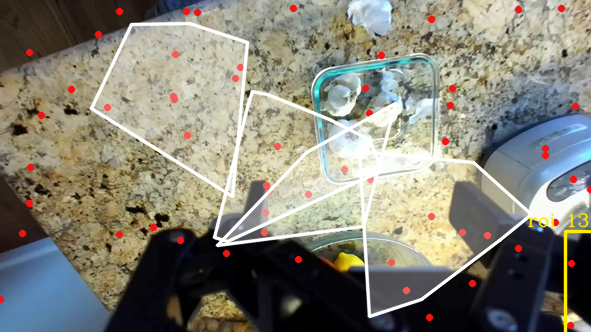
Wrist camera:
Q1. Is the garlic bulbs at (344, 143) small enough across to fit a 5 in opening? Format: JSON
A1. {"result": true}

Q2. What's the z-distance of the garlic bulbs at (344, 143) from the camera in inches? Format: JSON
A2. {"result_in": 18.7}

